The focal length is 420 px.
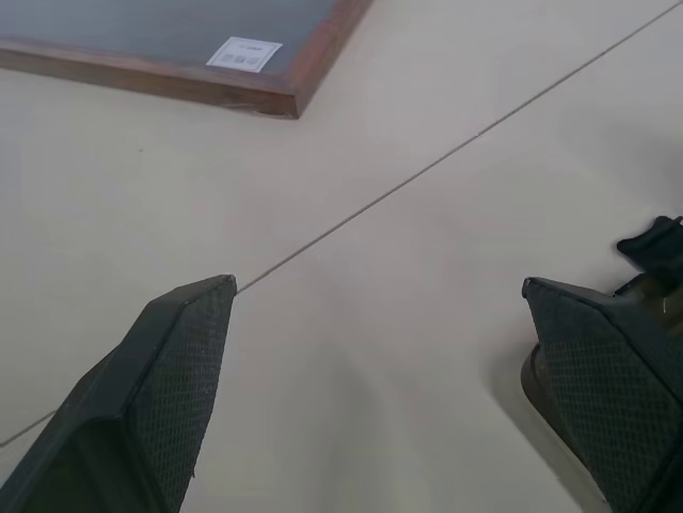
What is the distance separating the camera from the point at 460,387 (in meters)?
0.157

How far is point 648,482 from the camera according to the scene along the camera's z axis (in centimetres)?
6.2

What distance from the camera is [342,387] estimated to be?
6.13 inches

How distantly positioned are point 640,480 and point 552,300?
0.037m

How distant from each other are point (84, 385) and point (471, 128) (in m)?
0.241

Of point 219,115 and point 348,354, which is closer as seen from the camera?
point 348,354

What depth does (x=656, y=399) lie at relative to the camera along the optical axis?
61 mm

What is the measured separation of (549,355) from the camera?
0.090m

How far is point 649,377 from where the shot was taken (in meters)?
0.062

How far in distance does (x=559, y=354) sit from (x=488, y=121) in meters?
0.201

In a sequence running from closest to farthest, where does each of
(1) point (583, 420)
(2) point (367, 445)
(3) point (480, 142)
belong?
(1) point (583, 420)
(2) point (367, 445)
(3) point (480, 142)

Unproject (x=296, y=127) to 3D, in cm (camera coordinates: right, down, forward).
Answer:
(-2.8, -8.1, 26.3)

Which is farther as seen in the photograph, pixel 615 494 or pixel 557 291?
pixel 557 291

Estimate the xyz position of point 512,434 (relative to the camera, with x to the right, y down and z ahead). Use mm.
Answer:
(60, 62, 146)

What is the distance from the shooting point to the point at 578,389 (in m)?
0.079

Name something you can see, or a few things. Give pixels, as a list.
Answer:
- wood-framed grey board (192, 53)

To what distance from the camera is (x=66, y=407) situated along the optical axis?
58 mm

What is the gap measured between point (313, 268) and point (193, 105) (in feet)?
0.543
